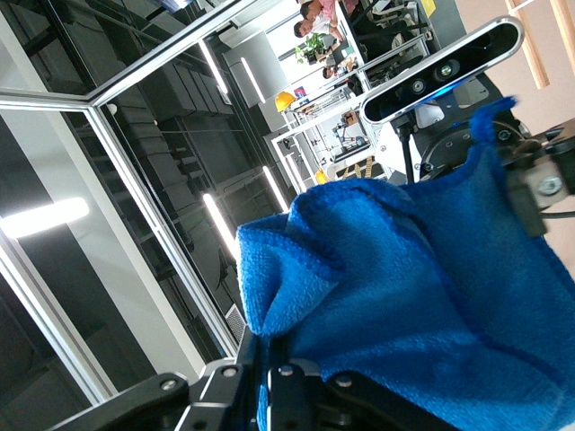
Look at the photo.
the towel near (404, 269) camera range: 14.5 centimeters
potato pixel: not in frame
